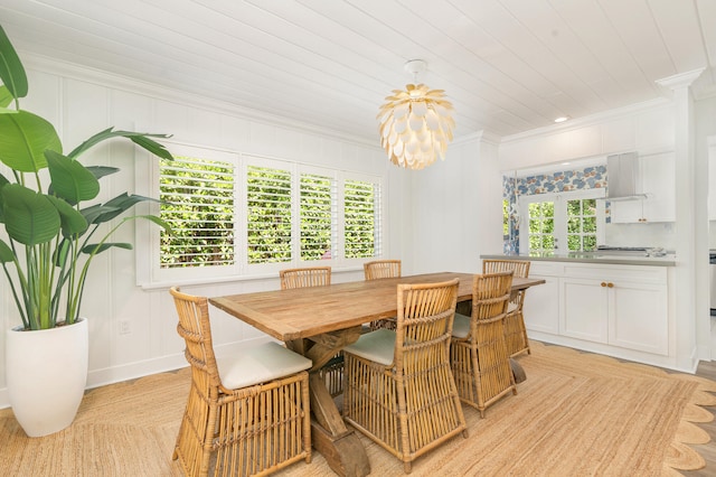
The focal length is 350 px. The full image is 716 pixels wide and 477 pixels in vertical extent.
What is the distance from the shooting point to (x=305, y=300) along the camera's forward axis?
6.84 feet

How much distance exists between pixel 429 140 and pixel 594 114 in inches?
95.5

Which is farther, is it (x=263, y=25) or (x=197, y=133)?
(x=197, y=133)

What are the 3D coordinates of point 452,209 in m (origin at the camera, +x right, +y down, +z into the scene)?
(1.21, -0.37, 4.55)

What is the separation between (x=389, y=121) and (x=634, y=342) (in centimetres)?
298

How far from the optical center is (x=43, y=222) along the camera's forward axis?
1.80 meters

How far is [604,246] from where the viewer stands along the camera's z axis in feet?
18.3

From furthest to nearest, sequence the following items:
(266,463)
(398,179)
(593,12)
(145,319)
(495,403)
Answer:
(398,179) → (145,319) → (495,403) → (593,12) → (266,463)

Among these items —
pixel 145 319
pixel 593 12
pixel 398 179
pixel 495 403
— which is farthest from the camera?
pixel 398 179

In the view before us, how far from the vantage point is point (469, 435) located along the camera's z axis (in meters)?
2.02

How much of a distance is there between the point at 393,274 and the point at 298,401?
6.03 feet

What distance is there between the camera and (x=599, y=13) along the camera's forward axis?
2.03 meters

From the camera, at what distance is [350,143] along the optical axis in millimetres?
4352

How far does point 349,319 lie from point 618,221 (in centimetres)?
511

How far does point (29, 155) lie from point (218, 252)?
1.64 m

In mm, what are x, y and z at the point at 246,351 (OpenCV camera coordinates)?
(-609, 616, 1940)

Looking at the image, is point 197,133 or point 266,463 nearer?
point 266,463

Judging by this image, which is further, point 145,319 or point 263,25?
point 145,319

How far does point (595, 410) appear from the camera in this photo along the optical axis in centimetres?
231

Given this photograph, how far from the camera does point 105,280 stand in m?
2.75

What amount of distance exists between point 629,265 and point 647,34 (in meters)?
1.95

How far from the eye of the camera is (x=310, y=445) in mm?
1797

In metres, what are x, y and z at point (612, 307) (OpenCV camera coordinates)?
(2.40, 0.65, 3.34)
